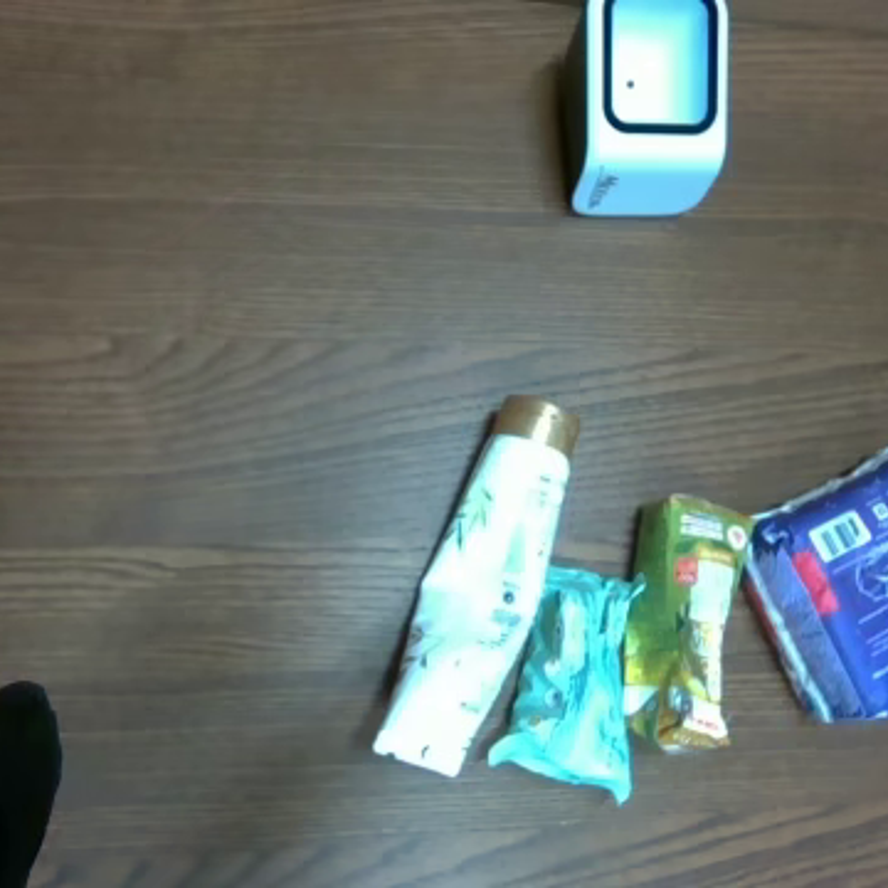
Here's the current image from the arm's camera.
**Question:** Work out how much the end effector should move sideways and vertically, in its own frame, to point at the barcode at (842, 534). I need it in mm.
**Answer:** Right 212 mm and down 171 mm.

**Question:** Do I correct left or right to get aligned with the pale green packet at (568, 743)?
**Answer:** Right.

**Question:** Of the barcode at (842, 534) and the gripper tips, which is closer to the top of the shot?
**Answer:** The barcode at (842, 534).

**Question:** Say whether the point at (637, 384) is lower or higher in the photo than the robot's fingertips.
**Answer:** Higher.

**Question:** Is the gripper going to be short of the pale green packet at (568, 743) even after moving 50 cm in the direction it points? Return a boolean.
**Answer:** False

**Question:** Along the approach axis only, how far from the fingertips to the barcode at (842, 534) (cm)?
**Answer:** 31.3 cm.

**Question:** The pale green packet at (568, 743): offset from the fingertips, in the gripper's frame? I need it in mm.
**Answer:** Right 54 mm, down 256 mm and forward 241 mm.

